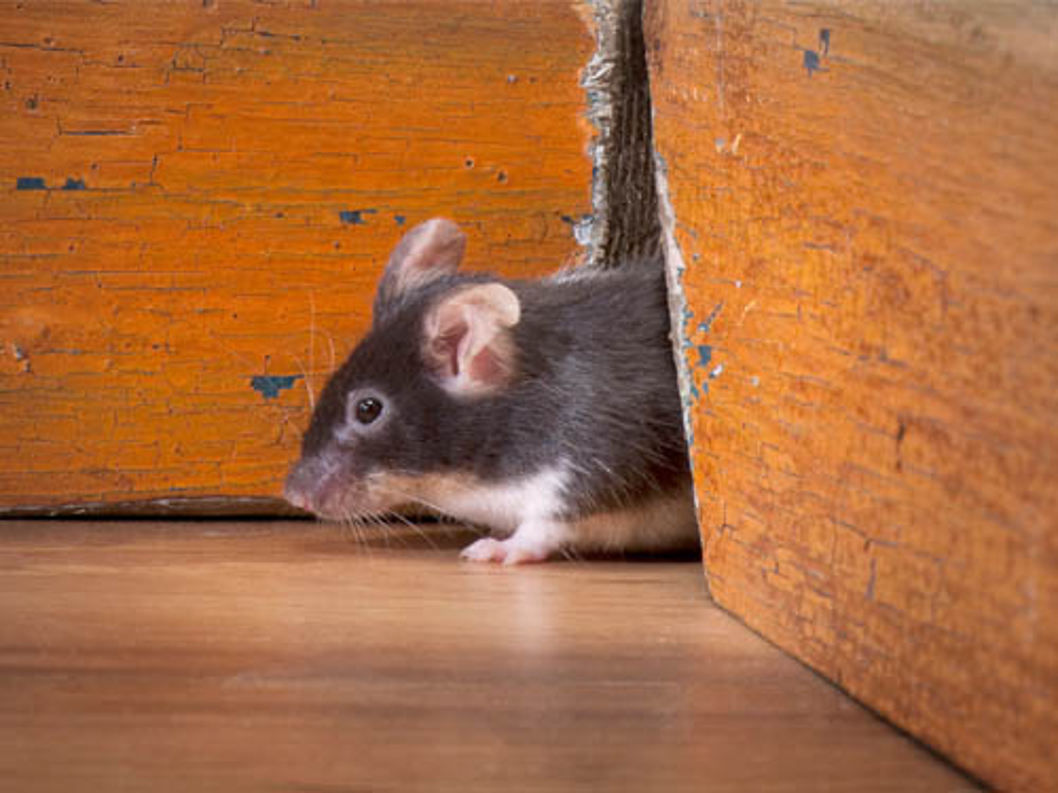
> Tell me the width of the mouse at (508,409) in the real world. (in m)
roughly 0.03 meters
